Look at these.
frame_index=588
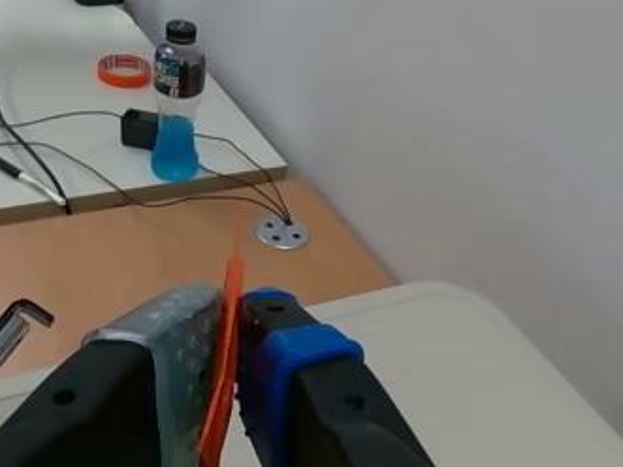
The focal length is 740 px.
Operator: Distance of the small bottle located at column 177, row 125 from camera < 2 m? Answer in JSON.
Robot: {"value": true}
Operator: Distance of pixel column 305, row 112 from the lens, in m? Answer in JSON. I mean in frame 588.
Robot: {"value_m": 1.111}
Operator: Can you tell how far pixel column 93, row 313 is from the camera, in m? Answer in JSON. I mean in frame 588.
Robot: {"value_m": 0.839}
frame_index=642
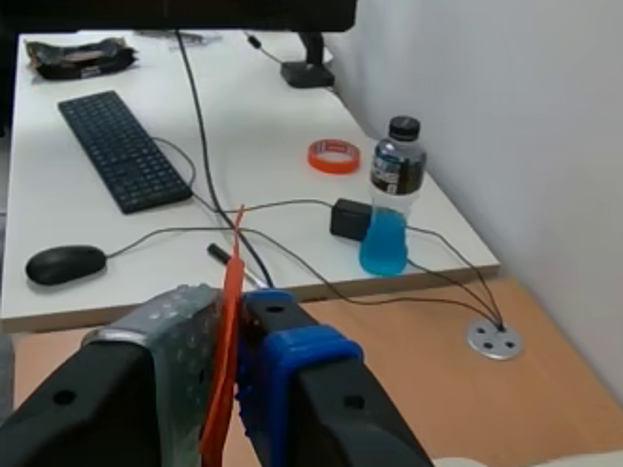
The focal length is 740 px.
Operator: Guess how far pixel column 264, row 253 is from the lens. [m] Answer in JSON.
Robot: {"value_m": 1.042}
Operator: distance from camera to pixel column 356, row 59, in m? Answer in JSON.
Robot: {"value_m": 1.576}
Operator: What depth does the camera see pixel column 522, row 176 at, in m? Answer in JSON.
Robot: {"value_m": 1.037}
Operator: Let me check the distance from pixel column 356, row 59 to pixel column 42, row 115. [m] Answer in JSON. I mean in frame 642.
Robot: {"value_m": 0.643}
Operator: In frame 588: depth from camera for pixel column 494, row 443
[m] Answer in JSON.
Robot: {"value_m": 0.512}
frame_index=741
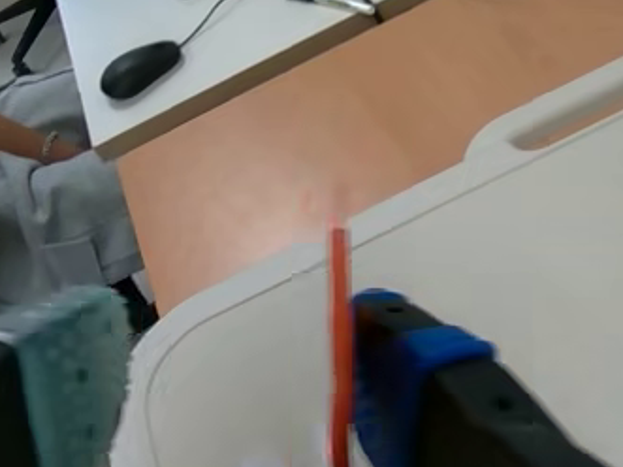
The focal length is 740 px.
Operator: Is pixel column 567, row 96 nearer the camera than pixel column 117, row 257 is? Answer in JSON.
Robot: {"value": true}
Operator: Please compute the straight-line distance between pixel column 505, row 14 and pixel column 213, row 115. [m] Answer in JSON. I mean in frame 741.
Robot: {"value_m": 0.317}
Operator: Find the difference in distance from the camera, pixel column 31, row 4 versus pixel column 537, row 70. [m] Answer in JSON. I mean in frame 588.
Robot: {"value_m": 0.731}
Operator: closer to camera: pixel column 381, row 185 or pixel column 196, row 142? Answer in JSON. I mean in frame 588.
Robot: {"value": "pixel column 381, row 185"}
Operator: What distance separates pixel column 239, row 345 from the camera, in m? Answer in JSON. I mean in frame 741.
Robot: {"value_m": 0.317}
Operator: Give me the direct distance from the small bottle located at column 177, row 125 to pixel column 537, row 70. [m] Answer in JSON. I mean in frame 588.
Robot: {"value_m": 0.513}
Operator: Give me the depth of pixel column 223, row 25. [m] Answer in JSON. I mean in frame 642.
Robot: {"value_m": 1.281}
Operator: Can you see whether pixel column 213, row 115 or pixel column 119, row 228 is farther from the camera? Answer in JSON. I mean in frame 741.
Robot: {"value": "pixel column 119, row 228"}
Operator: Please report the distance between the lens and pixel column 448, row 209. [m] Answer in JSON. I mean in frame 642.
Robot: {"value_m": 1.173}
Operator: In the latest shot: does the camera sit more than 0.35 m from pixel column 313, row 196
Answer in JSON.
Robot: {"value": true}
